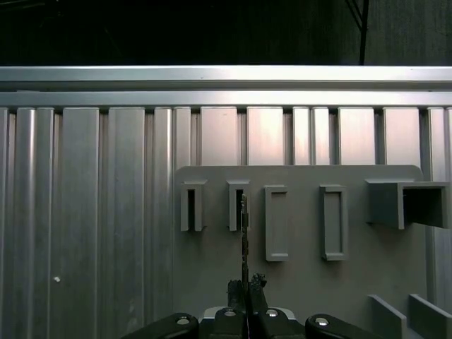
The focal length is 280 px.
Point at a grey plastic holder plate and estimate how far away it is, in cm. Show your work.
Pixel: (294, 232)
Edge pixels: (173, 247), (424, 247)
Span in pixels = 424 - 173 = 251 px
True span ≈ 21.0 cm
Depth = focal length · true span / span in pixels = 280 · 21.0 / 251 = 23.4 cm
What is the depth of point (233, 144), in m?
0.238
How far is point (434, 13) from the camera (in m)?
1.101
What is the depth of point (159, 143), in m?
0.239
